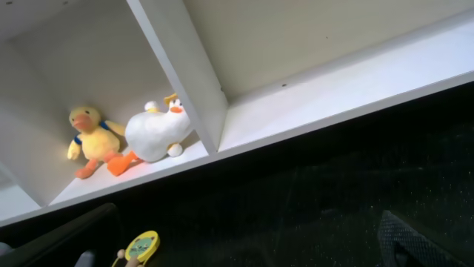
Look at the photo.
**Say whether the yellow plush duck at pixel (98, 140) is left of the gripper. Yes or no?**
Yes.

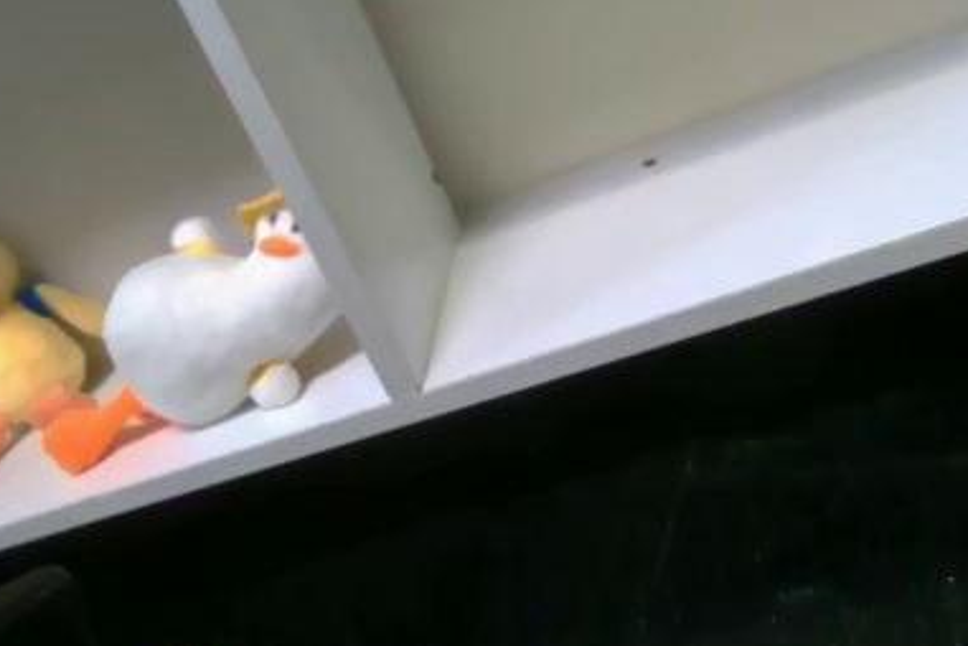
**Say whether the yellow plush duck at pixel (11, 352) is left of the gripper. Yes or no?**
Yes.

